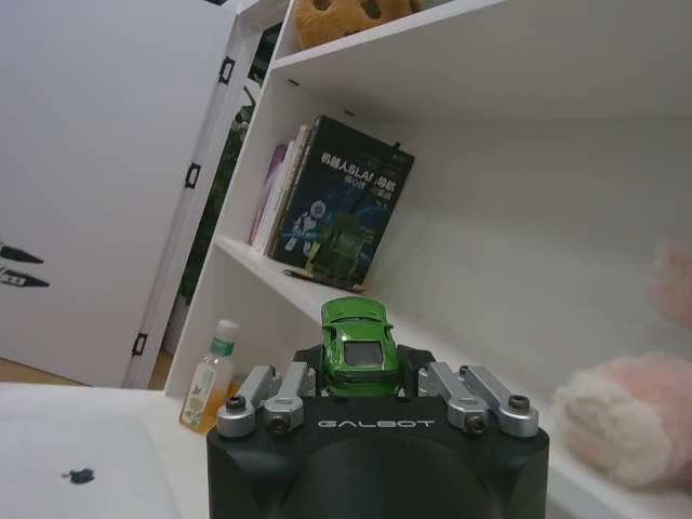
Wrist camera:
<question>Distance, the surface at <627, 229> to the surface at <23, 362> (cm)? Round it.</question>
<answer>roughly 256 cm</answer>
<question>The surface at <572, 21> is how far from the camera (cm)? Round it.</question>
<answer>roughly 36 cm</answer>
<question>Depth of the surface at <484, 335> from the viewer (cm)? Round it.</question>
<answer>roughly 58 cm</answer>
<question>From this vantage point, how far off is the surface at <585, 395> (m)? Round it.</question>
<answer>roughly 0.26 m</answer>
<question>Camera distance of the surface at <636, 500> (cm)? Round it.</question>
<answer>roughly 24 cm</answer>
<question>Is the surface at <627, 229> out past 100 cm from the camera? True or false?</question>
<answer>false</answer>
